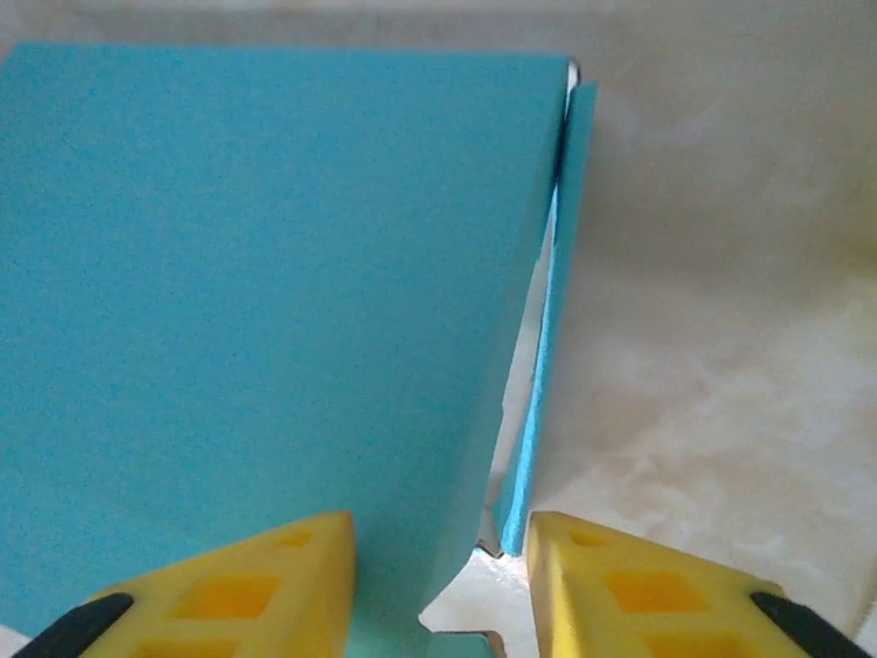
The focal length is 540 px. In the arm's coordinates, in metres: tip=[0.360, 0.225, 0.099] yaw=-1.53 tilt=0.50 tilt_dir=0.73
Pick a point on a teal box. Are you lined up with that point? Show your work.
Teal box: pixel (272, 247)
Spot straight below the gripper: (462, 511)
Offset right in the image ≈ -0.056 m
Offset up in the image ≈ 0.054 m
Image right, in the arm's axes = (cos(yaw), sin(yaw)) = (cos(-1.53), sin(-1.53)) = (0.041, -0.999)
Image up, in the arm's axes = (-sin(yaw), cos(yaw)) = (0.999, 0.041)
Move = offset right · image right + offset up · image up = -0.056 · (0.041, -0.999) + 0.054 · (0.999, 0.041) = (0.052, 0.058) m
New position = tip + move = (0.360, 0.225) + (0.052, 0.058) = (0.412, 0.283) m
Length of the move = √(0.052² + 0.058²) = 0.078 m
Lined up (within 0.02 m)? 0.078 ≥ 0.02, so no
